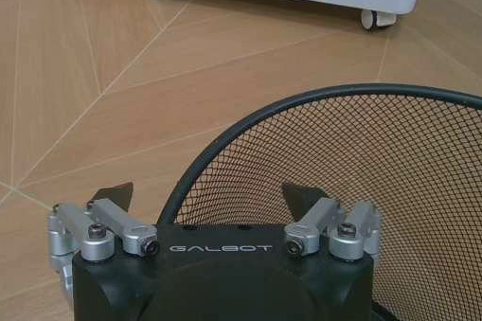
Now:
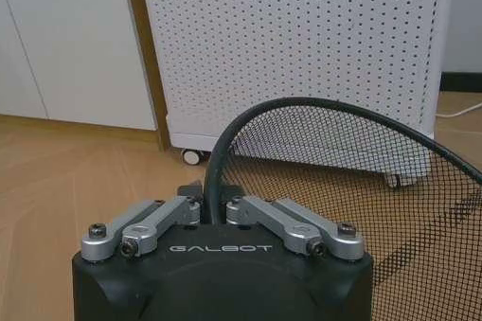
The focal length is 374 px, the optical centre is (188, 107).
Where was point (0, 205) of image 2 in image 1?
out of view
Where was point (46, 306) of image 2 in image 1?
out of view
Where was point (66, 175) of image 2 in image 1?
[13, 1]
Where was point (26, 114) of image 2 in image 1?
out of view
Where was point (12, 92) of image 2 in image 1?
out of view
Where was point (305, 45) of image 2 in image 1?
out of view
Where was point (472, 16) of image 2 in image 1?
out of view
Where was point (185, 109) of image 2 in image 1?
out of view
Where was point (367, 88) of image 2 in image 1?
out of view
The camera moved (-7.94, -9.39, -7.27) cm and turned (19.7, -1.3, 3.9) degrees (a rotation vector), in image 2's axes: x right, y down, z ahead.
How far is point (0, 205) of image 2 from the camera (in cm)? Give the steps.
Same point in image 1: out of view, so can't triangulate
Estimated depth ≈ 92.8 cm
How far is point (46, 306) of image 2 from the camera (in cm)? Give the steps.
Same point in image 1: out of view, so can't triangulate
Estimated depth ≈ 63.9 cm
